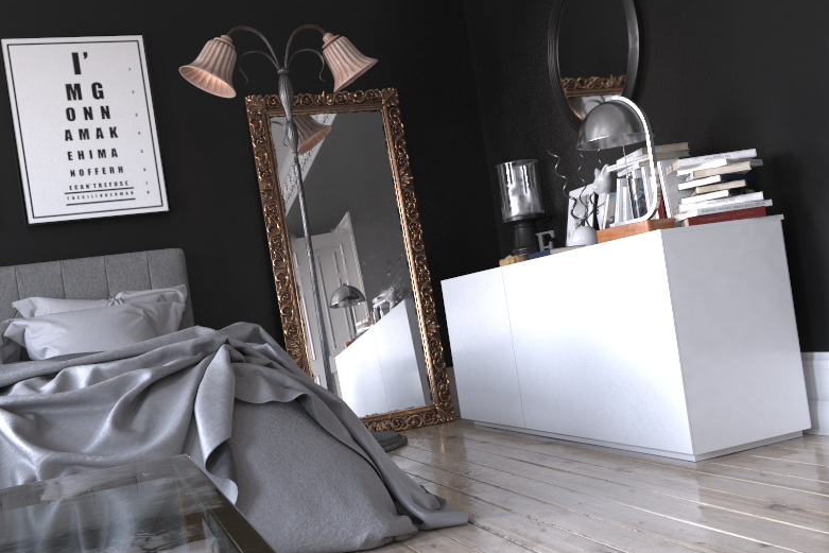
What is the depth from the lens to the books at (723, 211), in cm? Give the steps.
Edges: (675, 216), (771, 206)
Physical span parallel to the image plane ≈ 38.2 cm
Span in pixels = √((771 − 675)² + (216 − 206)²) = 97 px
Focal length ≈ 940 px
Depth = focal length × physical span / span in pixels = 940 × 38.2 / 97 = 370.2 cm
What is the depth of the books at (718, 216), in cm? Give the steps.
Edges: (676, 220), (766, 207)
Physical span parallel to the image plane ≈ 35.9 cm
Span in pixels = √((766 − 676)² + (220 − 207)²) = 91 px
Depth = focal length × physical span / span in pixels = 940 × 35.9 / 91 = 370.8 cm
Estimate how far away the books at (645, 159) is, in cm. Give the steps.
Edges: (610, 166), (687, 149)
Physical span parallel to the image plane ≈ 35.1 cm
Span in pixels = √((687 − 610)² + (166 − 149)²) = 79 px
Depth = focal length × physical span / span in pixels = 940 × 35.1 / 79 = 417.6 cm
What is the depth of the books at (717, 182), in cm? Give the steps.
Edges: (680, 187), (745, 179)
Physical span parallel to the image plane ≈ 26.6 cm
Span in pixels = √((745 − 680)² + (187 − 179)²) = 65 px
Depth = focal length × physical span / span in pixels = 940 × 26.6 / 65 = 384.7 cm
